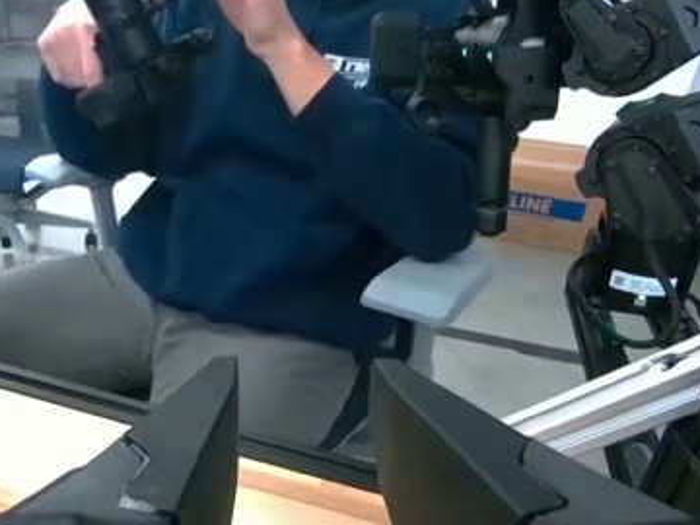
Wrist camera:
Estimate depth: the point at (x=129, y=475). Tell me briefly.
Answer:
Estimated at 6.2 cm.
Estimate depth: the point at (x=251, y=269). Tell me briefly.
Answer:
Estimated at 58.0 cm.
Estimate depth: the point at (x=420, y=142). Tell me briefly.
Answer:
Estimated at 53.1 cm.
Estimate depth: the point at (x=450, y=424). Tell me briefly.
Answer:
Estimated at 8.1 cm.
